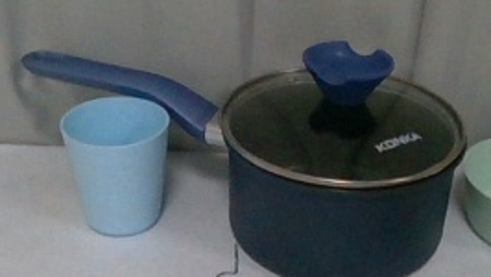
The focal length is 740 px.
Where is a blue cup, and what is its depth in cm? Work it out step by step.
Location: (126, 174)
Edges: (115, 96), (115, 235)
Size in the image = 235 − 96 = 139 px
True size ≈ 10.4 cm
Distance from the camera = focal length × true size / size in the image = 740 × 10.4 / 139 = 55.4 cm
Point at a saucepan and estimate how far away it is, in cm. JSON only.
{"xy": [377, 137], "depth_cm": 49.5}
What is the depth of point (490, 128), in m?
0.62
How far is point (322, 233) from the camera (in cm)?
48.0
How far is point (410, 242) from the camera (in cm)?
49.8
